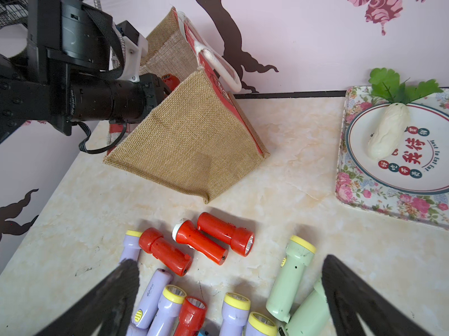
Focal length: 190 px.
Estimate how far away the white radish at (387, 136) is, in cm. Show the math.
Physical size ≈ 12.2 cm
Edge pixels: (375, 159), (404, 104)
Size in the image = √((404 − 375)² + (159 − 104)²) = 62 px
Depth = focal length × physical size / size in the image = 190 × 12.2 / 62 = 37.4 cm
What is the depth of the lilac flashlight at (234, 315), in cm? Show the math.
Physical size ≈ 4.3 cm
Edge pixels: (221, 313), (247, 318)
Size in the image = √((247 − 221)² + (318 − 313)²) = 26 px
Depth = focal length × physical size / size in the image = 190 × 4.3 / 26 = 31.4 cm
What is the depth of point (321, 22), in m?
0.432
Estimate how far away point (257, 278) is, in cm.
35.7
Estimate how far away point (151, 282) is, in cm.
36.8
